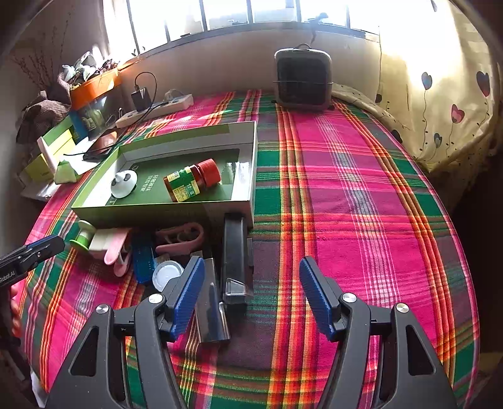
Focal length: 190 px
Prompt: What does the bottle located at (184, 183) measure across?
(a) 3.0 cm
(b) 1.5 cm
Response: (a) 3.0 cm

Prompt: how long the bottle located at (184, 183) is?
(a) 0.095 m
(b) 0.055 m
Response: (b) 0.055 m

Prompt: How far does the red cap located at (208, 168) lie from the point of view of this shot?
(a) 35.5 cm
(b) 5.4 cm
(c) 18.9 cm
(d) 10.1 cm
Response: (c) 18.9 cm

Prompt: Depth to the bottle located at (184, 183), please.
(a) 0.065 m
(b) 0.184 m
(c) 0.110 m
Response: (b) 0.184 m

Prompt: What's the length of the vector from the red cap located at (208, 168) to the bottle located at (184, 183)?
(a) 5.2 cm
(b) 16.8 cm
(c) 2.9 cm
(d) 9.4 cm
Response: (c) 2.9 cm

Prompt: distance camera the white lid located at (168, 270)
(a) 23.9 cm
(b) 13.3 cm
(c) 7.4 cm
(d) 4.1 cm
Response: (b) 13.3 cm

